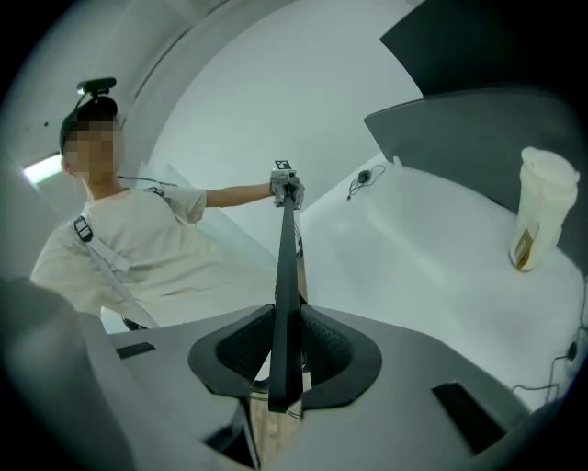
Input: Say the depth of point column 196, row 120.
Output: 1065 millimetres or so.
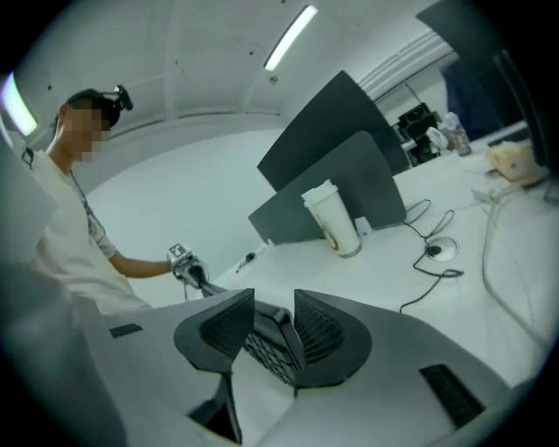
Input: Say the depth of point column 301, row 258.
Output: 466 millimetres or so.
